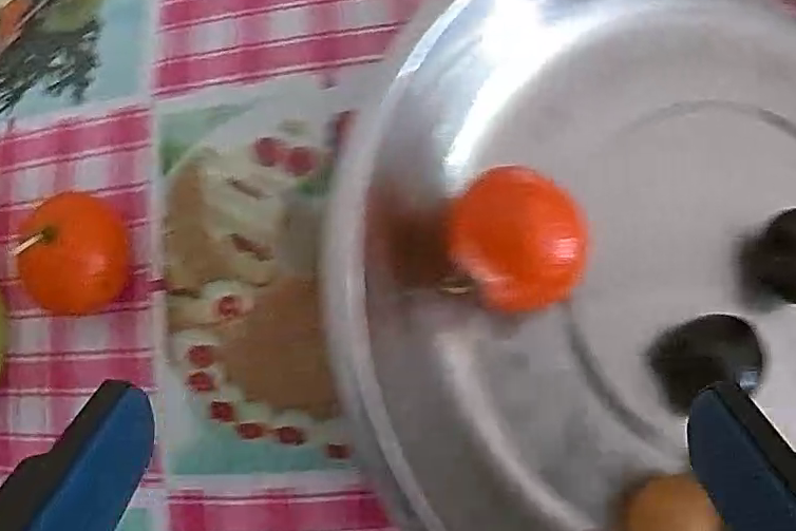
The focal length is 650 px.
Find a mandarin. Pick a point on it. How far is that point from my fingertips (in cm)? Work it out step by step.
Where the fingertips would meet: pixel (421, 380), depth ≈ 12.9 cm
Mandarin: pixel (516, 239), depth ≈ 14.9 cm
Ahead = object depth − fingertip depth = 14.9 − 12.9 = 2.0 cm
Right of the fingertips ≈ 2.2 cm
Down from the fingertips ≈ -2.8 cm
Total distance = √(ahead² + right² + down²) = √(2.0² + 2.2² + (-2.8)²) = 4.1 cm
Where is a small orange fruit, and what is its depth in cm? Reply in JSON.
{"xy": [669, 520], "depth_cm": 13.7}
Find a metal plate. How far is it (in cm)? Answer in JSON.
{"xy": [715, 27], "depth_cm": 19.4}
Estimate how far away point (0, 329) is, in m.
0.166
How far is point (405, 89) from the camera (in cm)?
16.4
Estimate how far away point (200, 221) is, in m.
0.187
